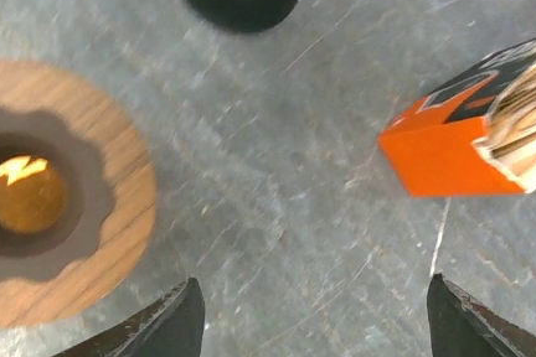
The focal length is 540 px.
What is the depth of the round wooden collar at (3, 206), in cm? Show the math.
Actual size ~ 9.7 cm
Endpoints: (3, 62), (3, 326)
Size in pixels = 326 - 62 = 264 px
Distance from the camera = focal length * actual size / size in pixels = 540 * 9.7 / 264 = 19.8 cm
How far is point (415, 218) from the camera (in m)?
0.423
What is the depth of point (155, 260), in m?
0.353
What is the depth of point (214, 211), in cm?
36.5
